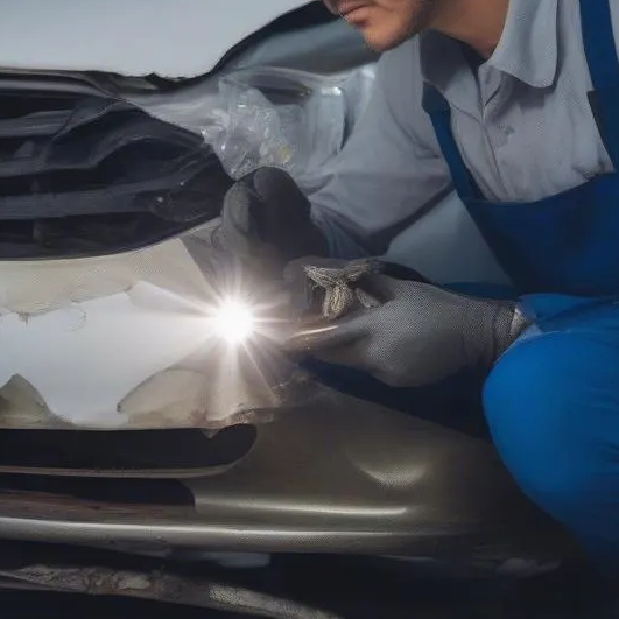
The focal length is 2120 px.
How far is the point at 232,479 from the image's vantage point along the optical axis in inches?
97.1

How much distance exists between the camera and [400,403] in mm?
2453

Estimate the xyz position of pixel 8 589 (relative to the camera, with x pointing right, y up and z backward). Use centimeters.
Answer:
(-40, -37, -280)

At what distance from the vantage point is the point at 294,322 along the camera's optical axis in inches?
95.7

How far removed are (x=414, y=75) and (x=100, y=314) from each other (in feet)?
1.67

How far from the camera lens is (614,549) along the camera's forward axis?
2.47 meters

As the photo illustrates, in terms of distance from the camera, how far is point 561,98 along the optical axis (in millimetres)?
2437

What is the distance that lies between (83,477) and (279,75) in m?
0.54

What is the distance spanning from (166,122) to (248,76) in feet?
0.40

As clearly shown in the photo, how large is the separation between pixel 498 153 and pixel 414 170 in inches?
6.7

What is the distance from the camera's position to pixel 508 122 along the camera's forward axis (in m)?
2.49

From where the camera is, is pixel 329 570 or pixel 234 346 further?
pixel 329 570

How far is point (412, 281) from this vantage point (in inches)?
96.6

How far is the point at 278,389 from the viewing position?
2.42 meters

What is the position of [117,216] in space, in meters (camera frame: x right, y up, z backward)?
(-0.23, 0.11, -2.50)

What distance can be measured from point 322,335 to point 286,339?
48 millimetres

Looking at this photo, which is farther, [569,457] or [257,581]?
[257,581]

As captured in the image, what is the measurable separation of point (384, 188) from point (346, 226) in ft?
0.23

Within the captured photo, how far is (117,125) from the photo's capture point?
2503mm

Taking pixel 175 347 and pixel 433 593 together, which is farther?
pixel 433 593

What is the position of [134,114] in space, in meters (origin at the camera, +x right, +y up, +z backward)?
(-0.21, 0.23, -2.50)
